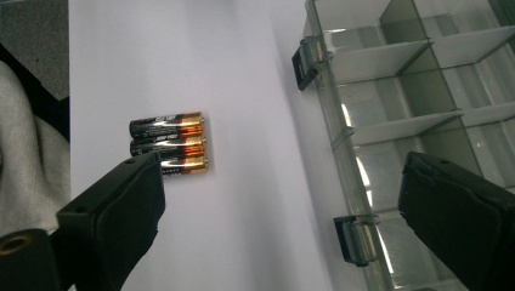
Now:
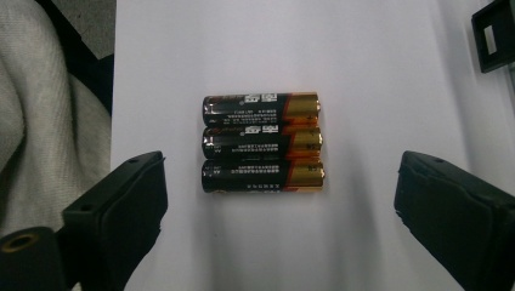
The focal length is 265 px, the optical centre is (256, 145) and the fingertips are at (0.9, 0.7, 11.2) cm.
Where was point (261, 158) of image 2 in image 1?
[167, 154]
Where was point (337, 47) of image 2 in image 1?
[217, 82]
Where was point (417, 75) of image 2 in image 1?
[266, 95]
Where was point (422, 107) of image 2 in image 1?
[269, 114]
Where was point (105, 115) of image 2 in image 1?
[64, 144]
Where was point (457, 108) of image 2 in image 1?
[290, 113]
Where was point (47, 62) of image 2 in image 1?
[16, 108]
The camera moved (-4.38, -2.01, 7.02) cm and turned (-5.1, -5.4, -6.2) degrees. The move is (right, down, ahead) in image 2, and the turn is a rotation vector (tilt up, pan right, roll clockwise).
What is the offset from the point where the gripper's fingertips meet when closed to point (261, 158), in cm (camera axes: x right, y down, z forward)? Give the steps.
Match in image 1: (167, 154)
Lens distortion: small
Without the rotation = (167, 154) rotated by (5.1, 5.4, 6.2) degrees = (195, 122)
Parallax in x = 195 - 261 = -66 px
Pixels from centre = 195 - 256 = -61 px
Depth = (focal length * move right - pixels from centre * move ahead) / parallax = (265 * (-4.38) - (-61) * 7.02) / (-66) = (-1160.7 - (-428.22)) / (-66) = -732.48 / (-66) = 11.1 cm
Right of the camera = (x - centre x) * depth / focal length = (261 - 256) * 11.1 / 265 = 0.2 cm
Down from the camera = (y - centre y) * depth / focal length = (158 - 145) * 11.1 / 265 = 0.5 cm
From the fingertips = (right, down, depth) - fingertips = (0.2, 0.5, 11.1) - (0.9, 0.7, 11.2) = (-0.7, -0.2, -0.1) cm
Would the fingertips close on that exact spot? yes
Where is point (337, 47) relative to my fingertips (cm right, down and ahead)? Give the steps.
Match in image 1: (217, 82)
Lens distortion: small
Without the rotation = (217, 82) rotated by (5.1, 5.4, 6.2) degrees = (250, 55)
Parallax in x = 250 - 337 = -87 px
Pixels from centre = 250 - 256 = -6 px
Depth = (focal length * move right - pixels from centre * move ahead) / parallax = (265 * (-4.38) - (-6) * 7.02) / (-87) = (-1160.7 - (-42.12)) / (-87) = -1118.58 / (-87) = 12.9 cm
Right of the camera = (x - centre x) * depth / focal length = (337 - 256) * 12.9 / 265 = 3.9 cm
Down from the camera = (y - centre y) * depth / focal length = (47 - 145) * 12.9 / 265 = -4.8 cm
From the fingertips = (right, down, depth) - fingertips = (3.9, -4.8, 12.9) - (0.9, 0.7, 11.2) = (3.0, -5.5, 1.7) cm
Would the fingertips close on that exact spot? no
